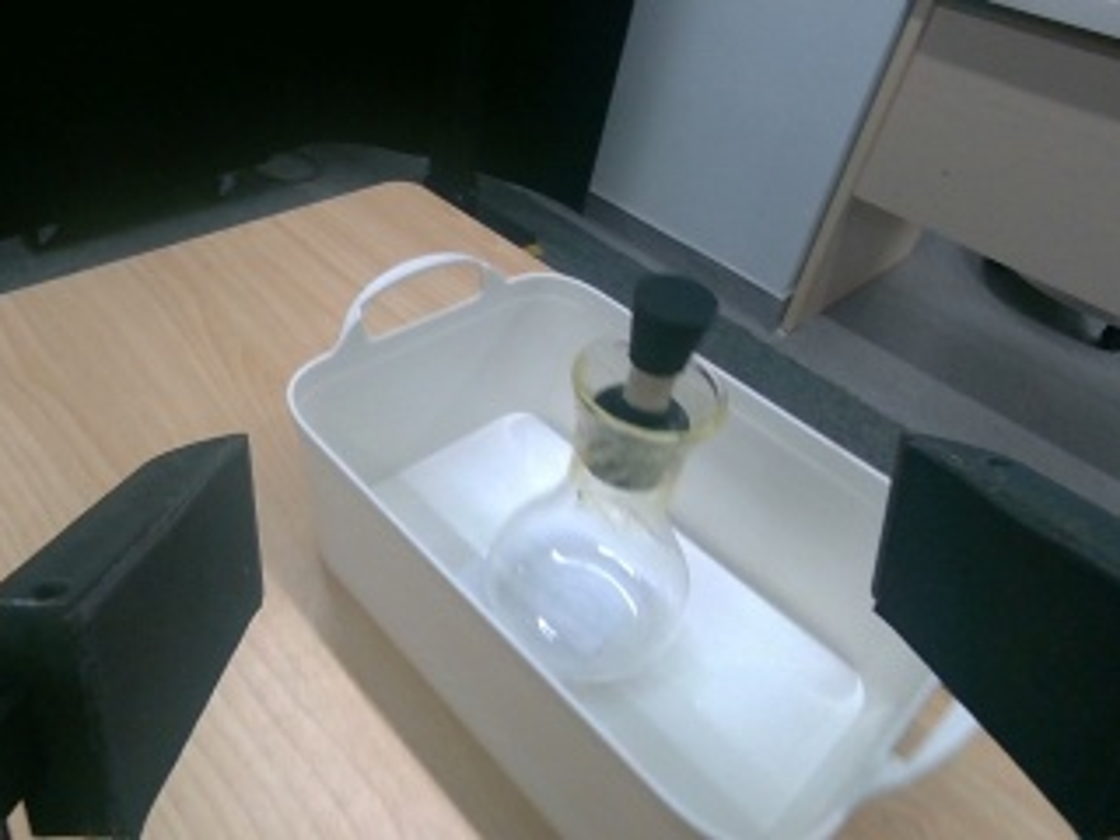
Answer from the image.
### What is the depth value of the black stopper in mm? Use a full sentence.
The distance between the camera and the black stopper comes out to 235 mm.

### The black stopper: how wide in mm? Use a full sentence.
The estimated width of the black stopper is 22 mm.

